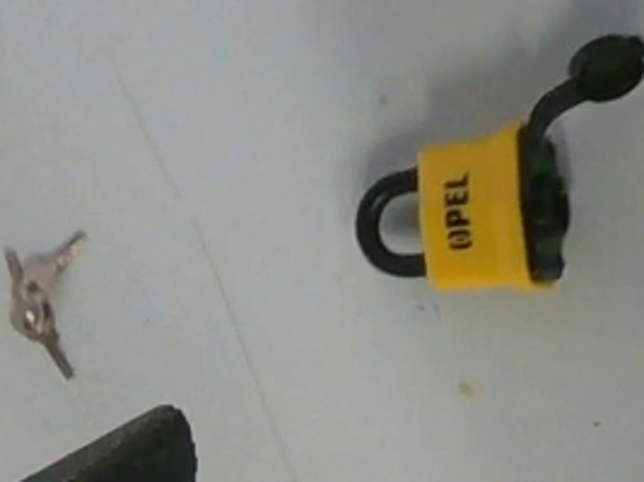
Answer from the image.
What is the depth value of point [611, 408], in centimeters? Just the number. 31.1
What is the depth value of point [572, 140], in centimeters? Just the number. 31.2
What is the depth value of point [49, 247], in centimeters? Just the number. 40.3
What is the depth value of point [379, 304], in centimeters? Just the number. 34.5
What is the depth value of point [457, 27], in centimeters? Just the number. 32.7
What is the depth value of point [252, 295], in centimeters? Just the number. 36.6
